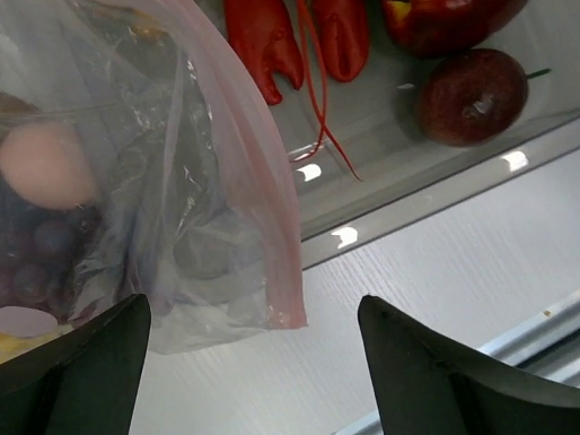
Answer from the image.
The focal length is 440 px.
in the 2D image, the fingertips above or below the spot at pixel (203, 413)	above
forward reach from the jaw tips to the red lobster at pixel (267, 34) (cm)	21.2
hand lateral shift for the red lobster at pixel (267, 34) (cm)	right by 0.3
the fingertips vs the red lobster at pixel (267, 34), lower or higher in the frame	lower
